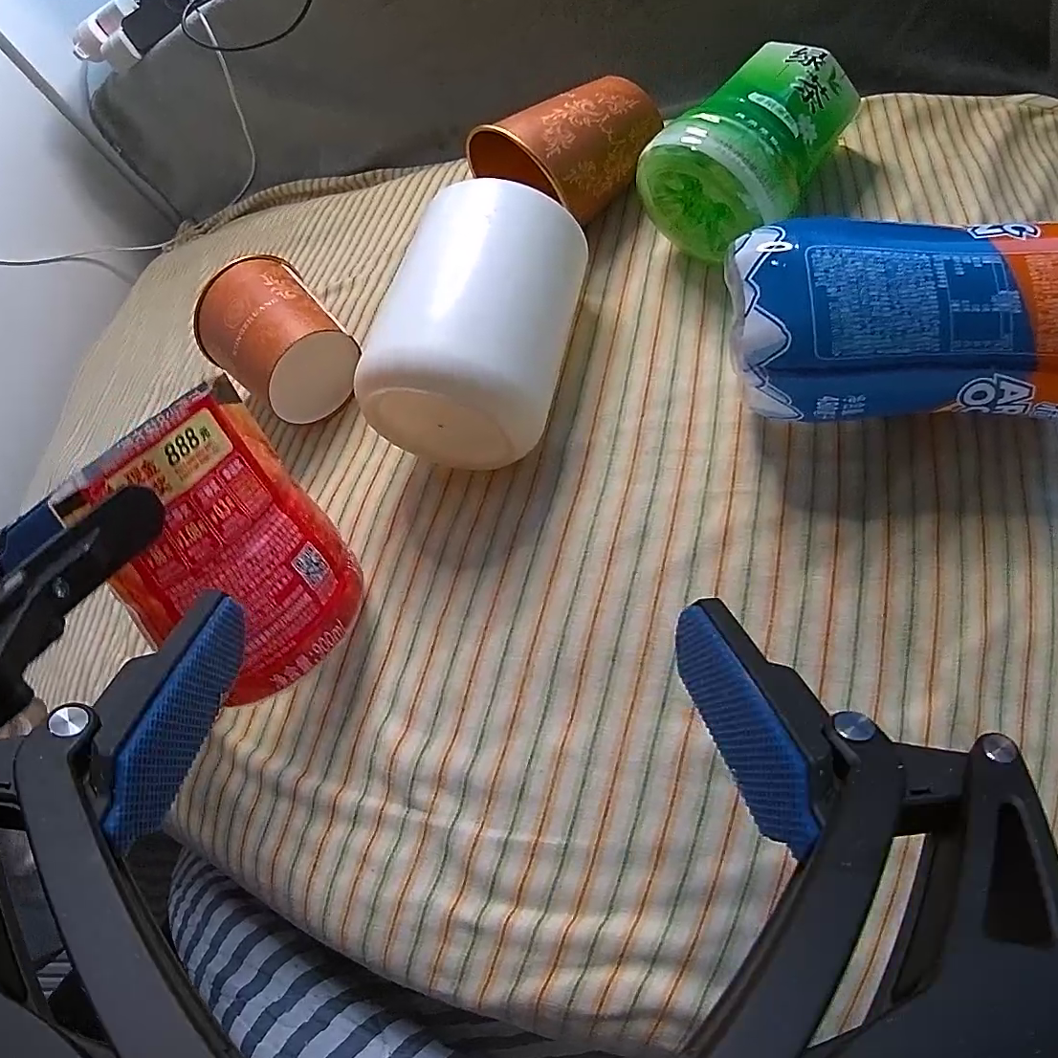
the white cup near (465, 343) len: 11 cm
the white cup near (465, 343) measured width: 7 cm
farther item, the white cup near (465, 343) vs the copper paper cup near (577, 144): The copper paper cup
the green cut bottle near (731, 166) depth estimate: 18 cm
the striped cushion near (497, 805) depth value: 16 cm
